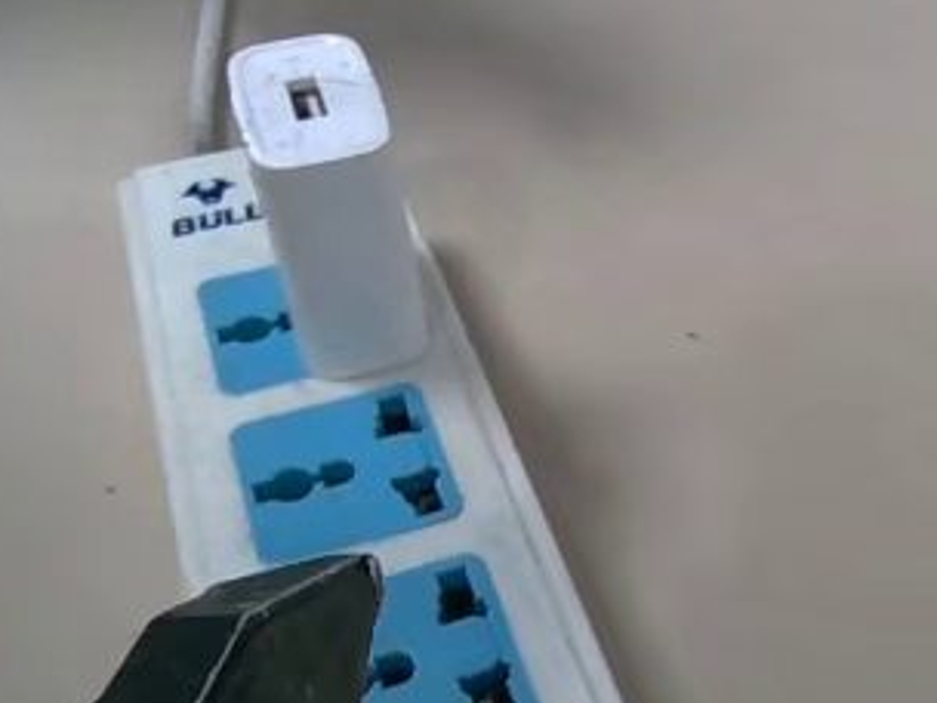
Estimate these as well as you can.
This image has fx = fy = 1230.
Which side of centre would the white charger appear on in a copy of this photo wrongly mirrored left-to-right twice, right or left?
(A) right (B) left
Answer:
(B)
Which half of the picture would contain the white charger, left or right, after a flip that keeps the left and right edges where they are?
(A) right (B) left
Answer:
(B)
